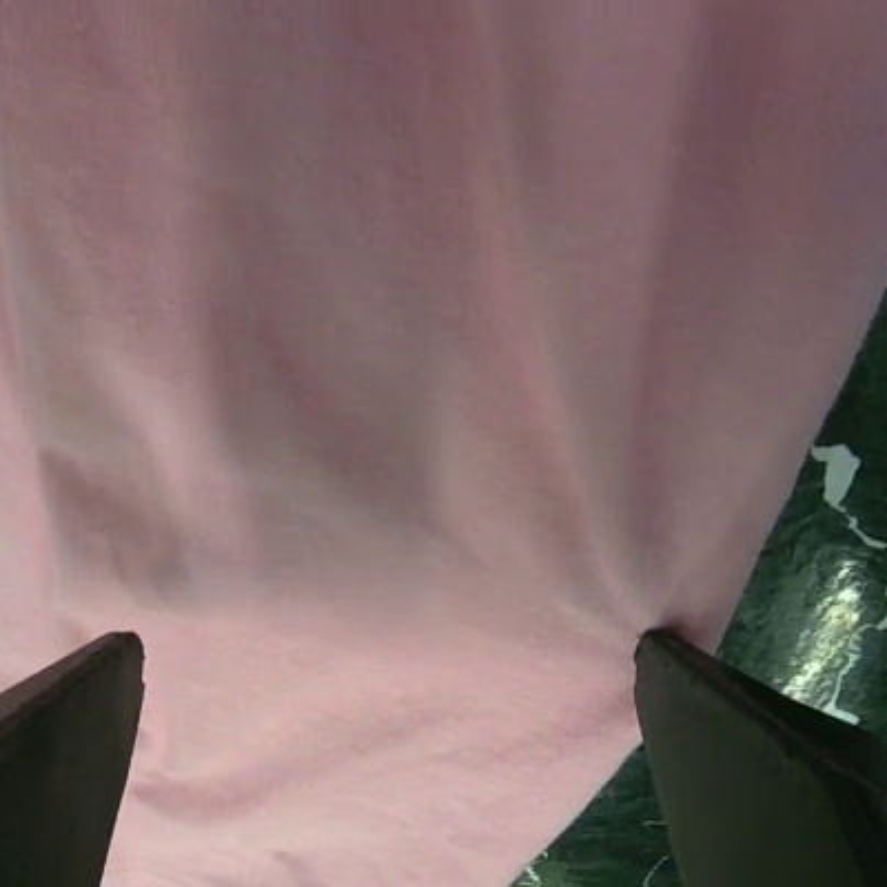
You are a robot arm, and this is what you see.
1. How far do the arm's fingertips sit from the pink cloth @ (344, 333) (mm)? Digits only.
57
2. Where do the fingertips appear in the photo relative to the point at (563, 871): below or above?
above
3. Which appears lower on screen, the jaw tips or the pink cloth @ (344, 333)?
the jaw tips
